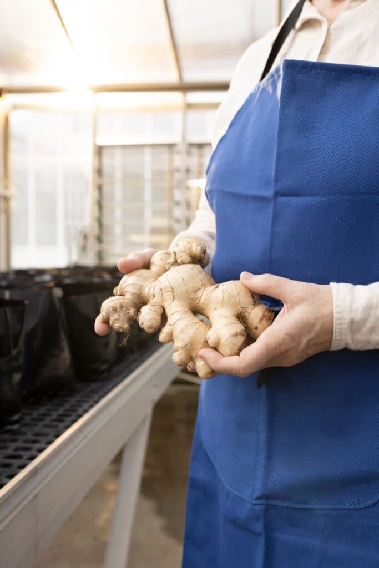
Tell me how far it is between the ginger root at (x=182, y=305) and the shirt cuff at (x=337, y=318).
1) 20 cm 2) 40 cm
1
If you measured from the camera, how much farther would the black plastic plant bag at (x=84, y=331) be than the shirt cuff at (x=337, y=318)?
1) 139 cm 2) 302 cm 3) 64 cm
3
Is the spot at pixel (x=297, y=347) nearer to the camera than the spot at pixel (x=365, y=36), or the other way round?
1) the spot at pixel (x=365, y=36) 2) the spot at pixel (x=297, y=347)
2
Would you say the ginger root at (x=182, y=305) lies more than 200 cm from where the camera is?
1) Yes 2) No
2
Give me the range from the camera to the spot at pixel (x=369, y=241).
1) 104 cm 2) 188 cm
1
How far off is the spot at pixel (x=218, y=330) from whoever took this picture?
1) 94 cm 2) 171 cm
1
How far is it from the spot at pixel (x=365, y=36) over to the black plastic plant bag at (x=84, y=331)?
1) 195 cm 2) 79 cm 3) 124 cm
2
